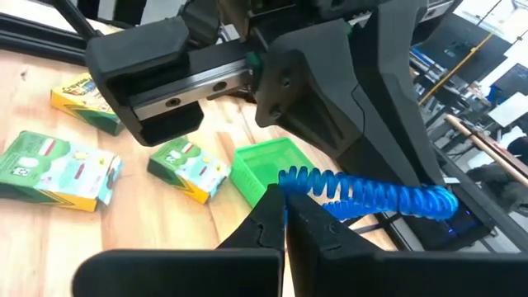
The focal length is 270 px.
[request] To blur out the blue-and-yellow crayon box at x=184, y=165 for privacy, which half of the image can stay sharp, right or left?
(A) left
(B) right
[reply] B
[request] Which side should I shove the blue-and-yellow crayon box at x=184, y=165 from, left or right, so it slides out of the frame across the more distant side edge?
(A) left
(B) right
[reply] A
